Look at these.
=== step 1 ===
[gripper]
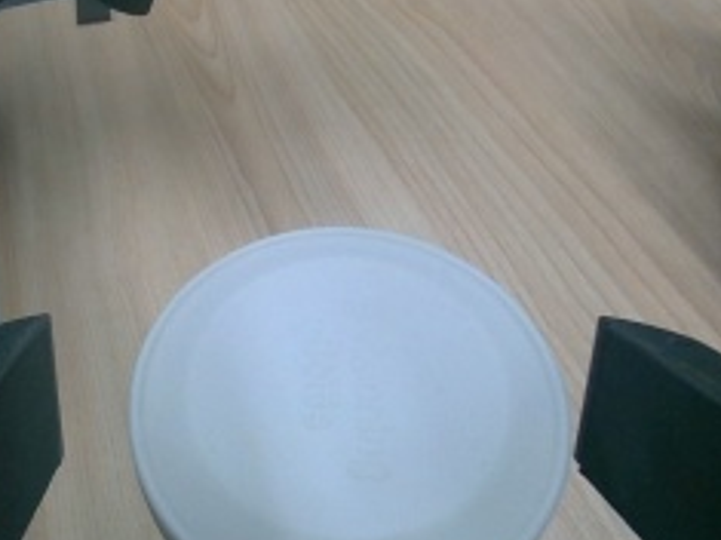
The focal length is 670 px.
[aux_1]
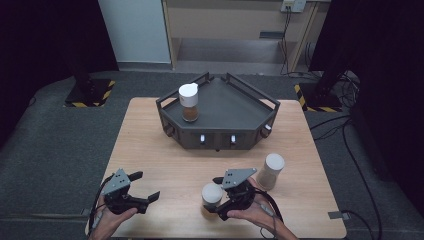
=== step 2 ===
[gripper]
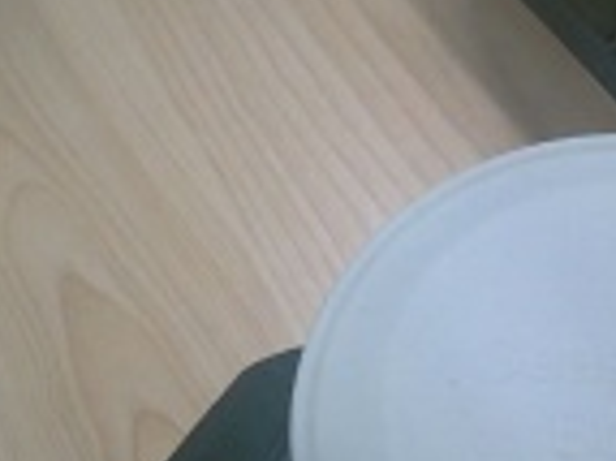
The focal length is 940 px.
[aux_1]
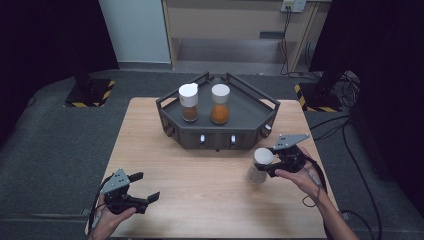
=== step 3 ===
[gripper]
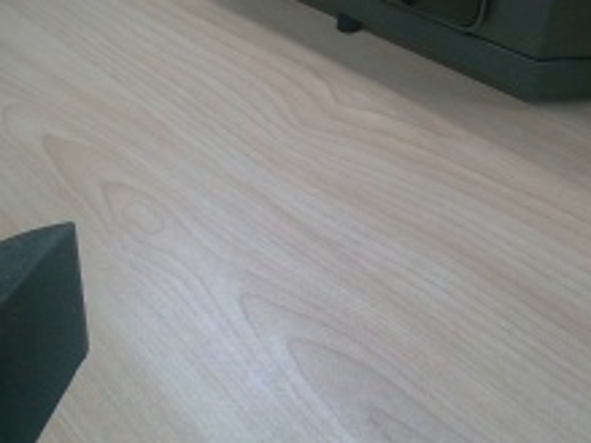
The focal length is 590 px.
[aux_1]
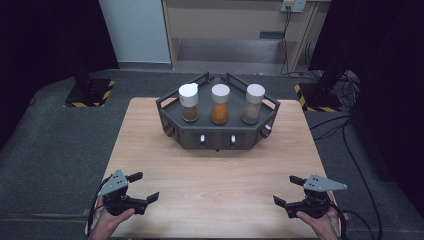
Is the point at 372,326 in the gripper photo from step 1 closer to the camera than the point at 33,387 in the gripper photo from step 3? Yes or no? no
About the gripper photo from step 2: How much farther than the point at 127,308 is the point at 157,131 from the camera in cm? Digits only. 5.0
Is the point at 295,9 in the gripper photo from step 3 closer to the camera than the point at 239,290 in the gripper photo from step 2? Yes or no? no
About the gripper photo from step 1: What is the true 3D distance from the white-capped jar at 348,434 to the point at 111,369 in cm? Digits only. 17.7
